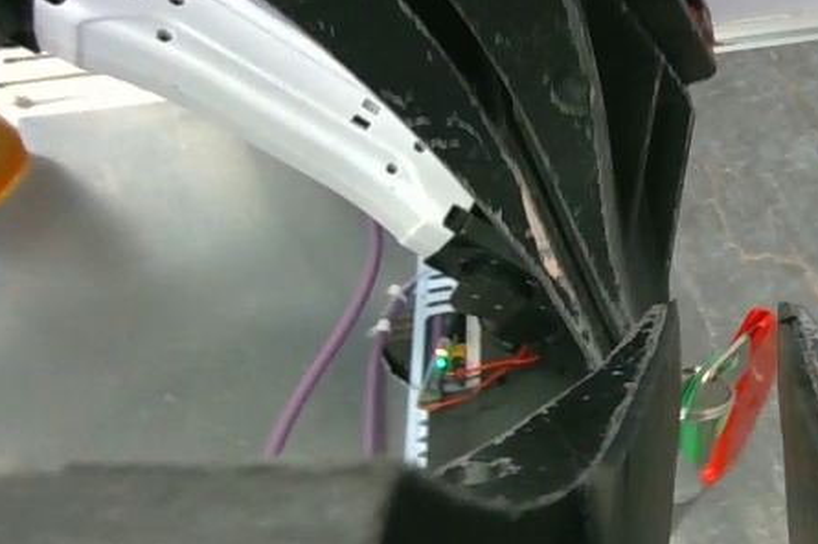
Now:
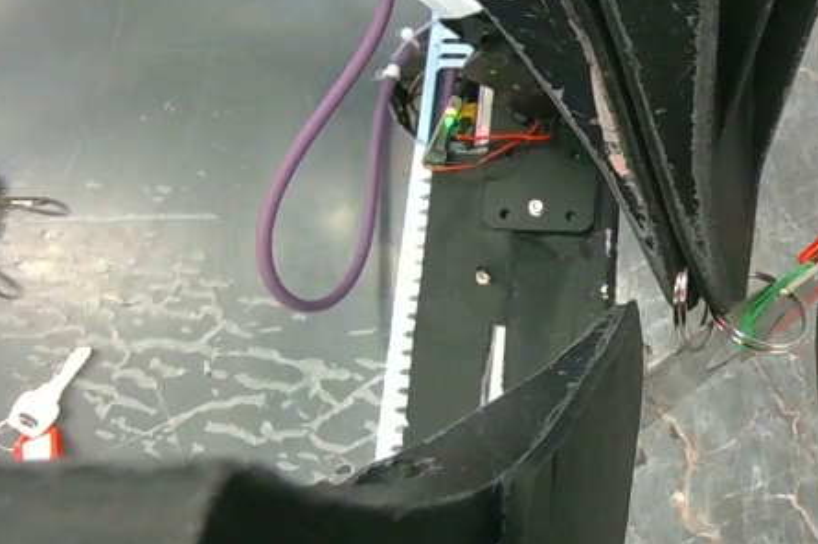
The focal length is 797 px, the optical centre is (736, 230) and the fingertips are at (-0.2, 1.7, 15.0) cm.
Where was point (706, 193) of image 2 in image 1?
[623, 278]
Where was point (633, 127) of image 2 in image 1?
[558, 231]
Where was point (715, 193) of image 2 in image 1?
[631, 280]
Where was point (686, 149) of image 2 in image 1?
[601, 241]
